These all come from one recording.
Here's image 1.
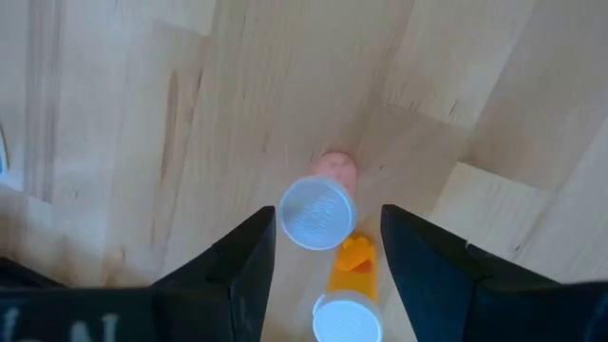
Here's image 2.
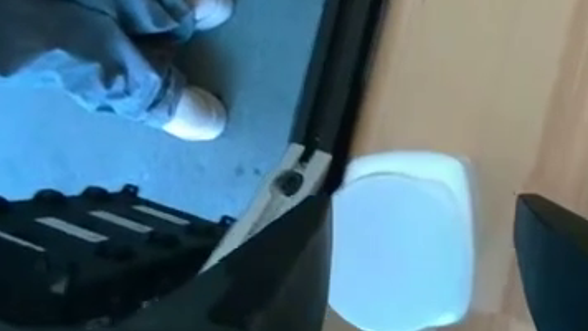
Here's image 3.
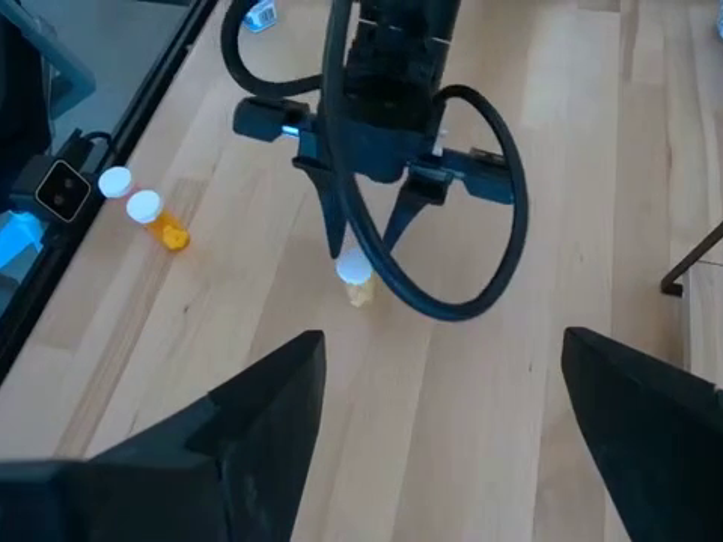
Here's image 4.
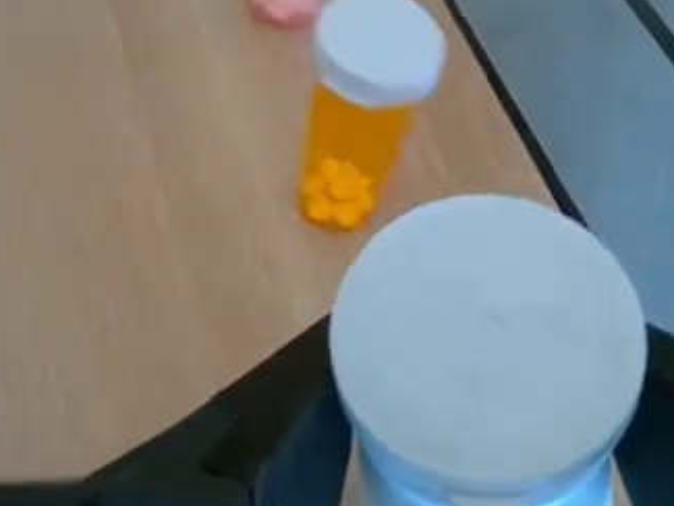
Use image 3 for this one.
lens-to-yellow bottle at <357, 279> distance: 362 mm
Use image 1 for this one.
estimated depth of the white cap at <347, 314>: 112 mm
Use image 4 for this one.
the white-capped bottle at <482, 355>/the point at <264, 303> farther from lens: the point at <264, 303>
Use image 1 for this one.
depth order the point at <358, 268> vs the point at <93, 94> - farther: the point at <93, 94>
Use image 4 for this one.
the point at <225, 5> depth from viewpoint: 214 mm
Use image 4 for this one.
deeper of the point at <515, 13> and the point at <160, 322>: the point at <515, 13>
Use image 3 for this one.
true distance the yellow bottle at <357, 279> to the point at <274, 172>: 173 mm
